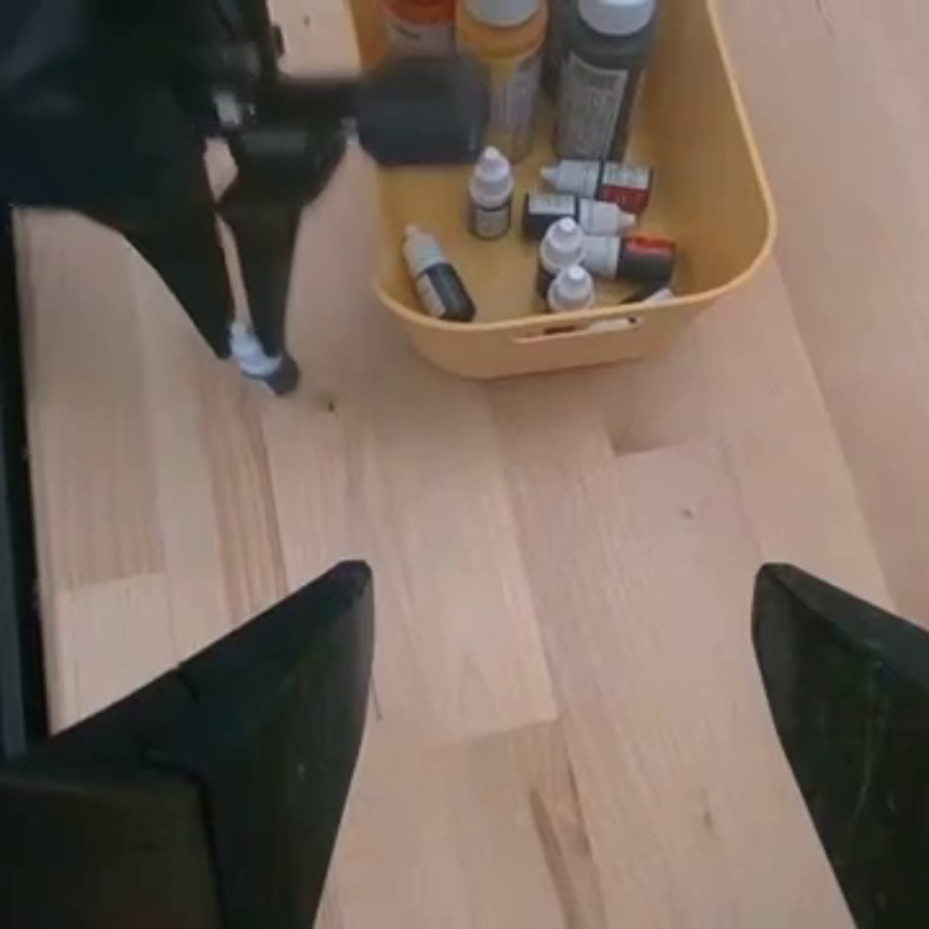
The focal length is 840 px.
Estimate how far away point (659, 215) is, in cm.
37.5
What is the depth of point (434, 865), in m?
0.308
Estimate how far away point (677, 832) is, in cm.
31.2
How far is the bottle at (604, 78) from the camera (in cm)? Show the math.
True size: about 3.1 cm
Endpoints: (564, 69), (639, 86)
Size in pixels = sqrt((639 - 564)^2 + (86 - 69)^2) = 77 px
Distance from the camera = focal length * true size / size in pixels = 840 * 3.1 / 77 = 33.8 cm
